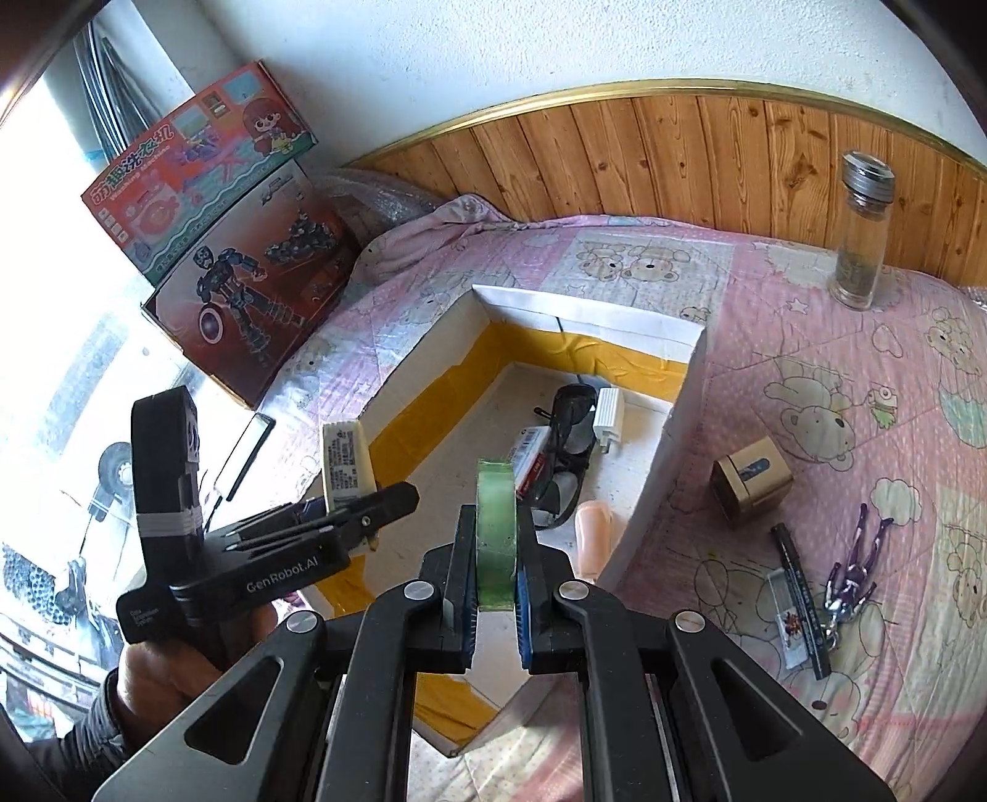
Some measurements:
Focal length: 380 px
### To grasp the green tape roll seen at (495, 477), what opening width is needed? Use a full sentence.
The green tape roll seen at (495, 477) measures 1.0cm across.

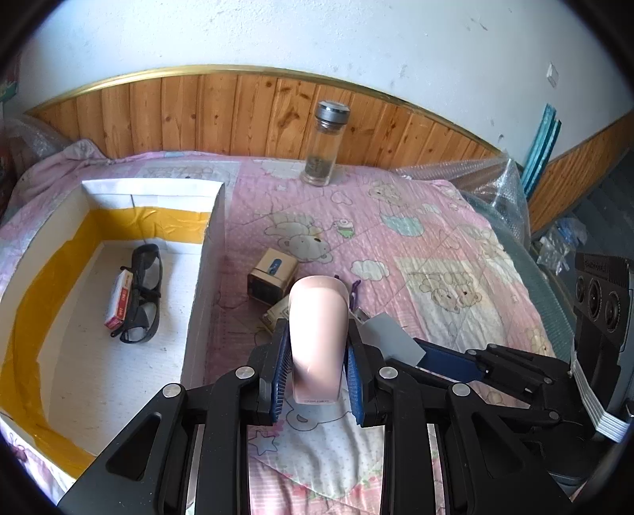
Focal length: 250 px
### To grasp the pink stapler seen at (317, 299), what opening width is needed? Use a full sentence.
The pink stapler seen at (317, 299) measures 2.3cm across.

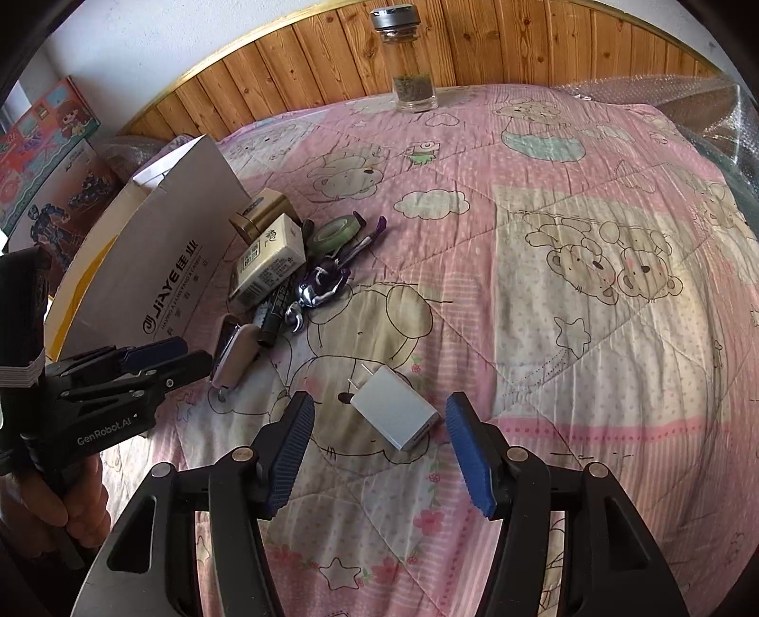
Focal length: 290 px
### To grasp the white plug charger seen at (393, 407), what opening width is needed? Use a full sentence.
The white plug charger seen at (393, 407) measures 3.0cm across.

